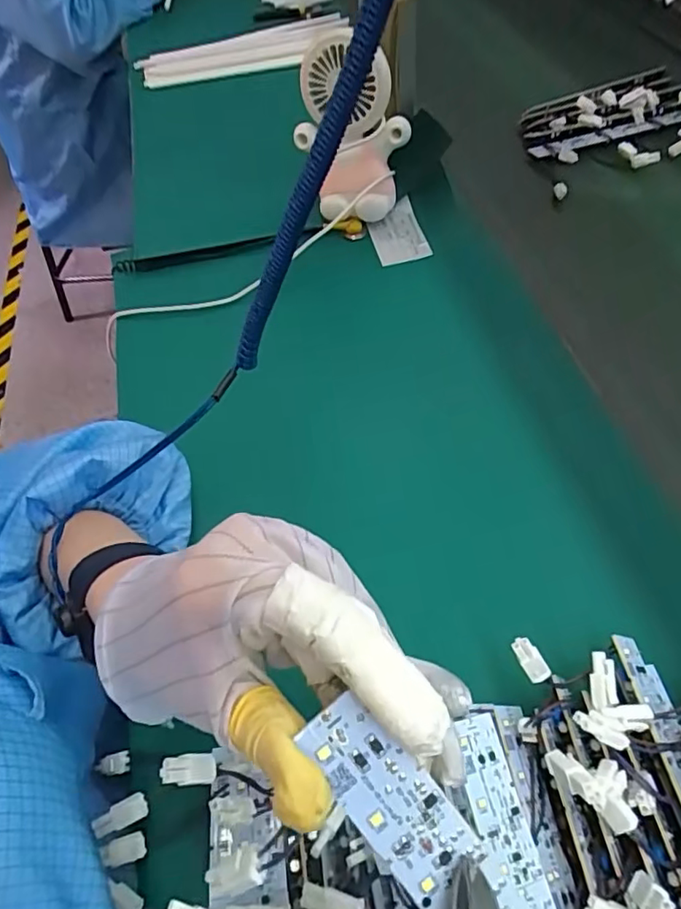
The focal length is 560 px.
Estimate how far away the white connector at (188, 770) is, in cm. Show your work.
Endpoints: (159, 772), (217, 768)
Actual span ≈ 2.3 cm
Span in the image = sqrt((217 - 159)^2 + (772 - 768)^2) = 58 px
Distance from the camera = focal length * actual span / span in the image = 560 * 2.3 / 58 = 22.2 cm
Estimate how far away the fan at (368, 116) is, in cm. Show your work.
Endpoints: (317, 38), (382, 219)
Actual span ≈ 17.3 cm
Span in the image = sqrt((382 - 317)^2 + (219 - 38)^2) = 192 px
Distance from the camera = focal length * actual span / span in the image = 560 * 17.3 / 192 = 50.5 cm
